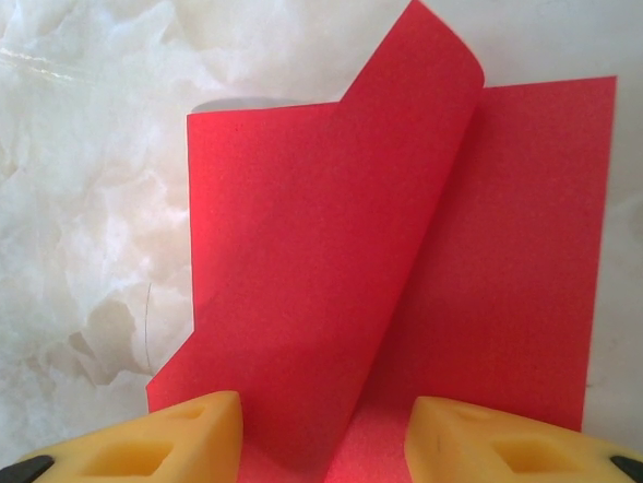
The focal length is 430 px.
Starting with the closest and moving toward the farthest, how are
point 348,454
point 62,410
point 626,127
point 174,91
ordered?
point 626,127
point 348,454
point 174,91
point 62,410

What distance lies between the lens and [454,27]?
0.255ft

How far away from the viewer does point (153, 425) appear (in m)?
0.074

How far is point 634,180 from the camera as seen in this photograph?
0.219ft

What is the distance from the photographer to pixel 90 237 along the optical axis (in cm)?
14.0

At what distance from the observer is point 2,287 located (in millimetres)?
175

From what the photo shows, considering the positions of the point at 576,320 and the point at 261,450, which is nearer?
the point at 576,320

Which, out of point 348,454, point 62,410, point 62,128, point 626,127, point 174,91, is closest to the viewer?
point 626,127

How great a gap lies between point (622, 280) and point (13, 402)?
222 mm

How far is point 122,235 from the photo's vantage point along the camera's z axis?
0.132 metres

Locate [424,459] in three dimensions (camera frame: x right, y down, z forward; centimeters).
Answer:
(2.0, 4.3, 8.4)

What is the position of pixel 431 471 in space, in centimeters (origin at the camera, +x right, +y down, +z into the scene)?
(2.1, 4.4, 8.1)

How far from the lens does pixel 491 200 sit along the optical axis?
75 millimetres

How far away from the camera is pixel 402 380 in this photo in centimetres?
8.6

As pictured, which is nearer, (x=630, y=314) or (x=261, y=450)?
(x=630, y=314)

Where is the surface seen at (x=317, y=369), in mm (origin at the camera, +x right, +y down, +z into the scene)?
(-1, 27, 91)

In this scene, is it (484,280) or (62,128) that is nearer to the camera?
(484,280)

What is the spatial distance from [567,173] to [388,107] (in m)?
0.033

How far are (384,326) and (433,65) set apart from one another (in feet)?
0.164

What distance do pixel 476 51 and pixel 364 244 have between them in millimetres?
40

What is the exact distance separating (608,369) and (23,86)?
186 millimetres

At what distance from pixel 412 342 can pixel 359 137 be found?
0.041m

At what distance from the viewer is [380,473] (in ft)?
0.299
